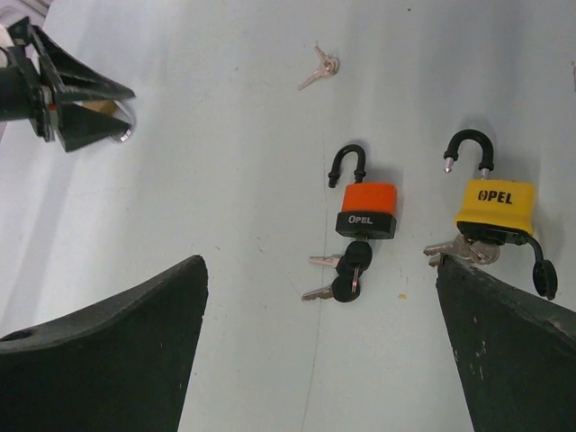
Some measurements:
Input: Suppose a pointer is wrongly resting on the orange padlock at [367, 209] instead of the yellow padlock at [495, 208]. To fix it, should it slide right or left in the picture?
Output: Right
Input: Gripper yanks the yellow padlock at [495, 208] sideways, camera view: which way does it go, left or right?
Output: Left
